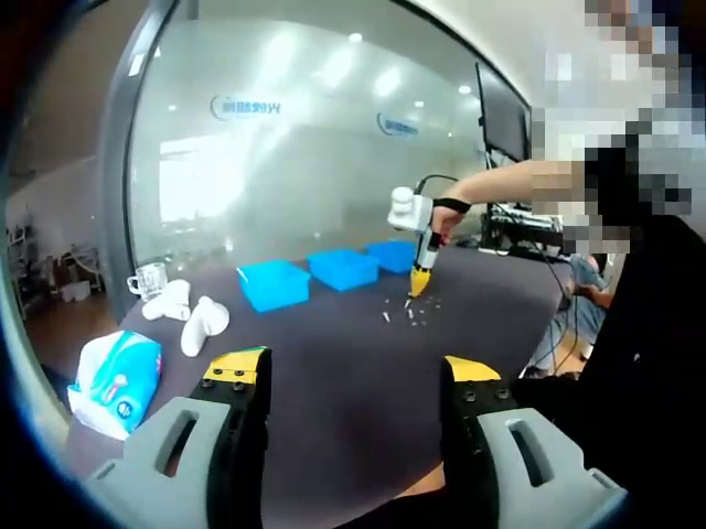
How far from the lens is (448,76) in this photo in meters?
1.036

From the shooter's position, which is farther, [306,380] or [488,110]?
[488,110]

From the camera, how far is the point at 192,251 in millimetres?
582

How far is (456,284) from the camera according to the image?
49.5 cm

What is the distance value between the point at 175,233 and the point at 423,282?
2.255 ft

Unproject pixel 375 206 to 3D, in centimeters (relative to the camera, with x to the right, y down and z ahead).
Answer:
(6.4, -19.8, 92.1)

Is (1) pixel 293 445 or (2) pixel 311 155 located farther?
(2) pixel 311 155

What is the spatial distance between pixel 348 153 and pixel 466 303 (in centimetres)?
66.7

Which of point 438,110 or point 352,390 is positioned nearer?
point 352,390

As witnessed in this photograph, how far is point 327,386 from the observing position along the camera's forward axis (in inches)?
8.60

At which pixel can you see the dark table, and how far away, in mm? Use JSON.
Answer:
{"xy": [331, 364], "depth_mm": 256}

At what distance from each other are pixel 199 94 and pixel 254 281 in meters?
0.627

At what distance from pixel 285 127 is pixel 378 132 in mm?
390

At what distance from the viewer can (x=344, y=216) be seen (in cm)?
85.2

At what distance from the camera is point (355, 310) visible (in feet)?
1.306

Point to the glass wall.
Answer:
(298, 165)

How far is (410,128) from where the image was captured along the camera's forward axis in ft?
3.108

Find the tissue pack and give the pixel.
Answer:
(115,380)

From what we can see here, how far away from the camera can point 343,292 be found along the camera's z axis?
0.483 m

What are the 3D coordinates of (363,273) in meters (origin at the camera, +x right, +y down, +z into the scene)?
(0.009, 0.039, 0.514)
